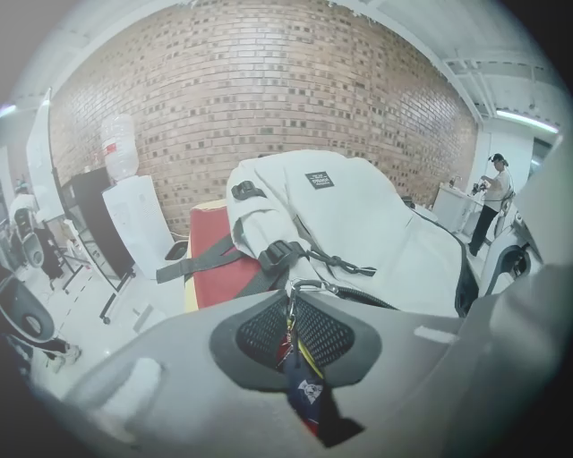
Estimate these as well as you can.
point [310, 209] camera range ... 0.165 meters.
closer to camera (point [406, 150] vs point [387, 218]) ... Point [387, 218].
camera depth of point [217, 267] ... 0.196 meters.
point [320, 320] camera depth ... 0.072 meters.
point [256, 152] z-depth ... 0.898 meters.
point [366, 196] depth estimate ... 0.211 meters.
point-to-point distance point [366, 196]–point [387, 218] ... 0.051 meters.
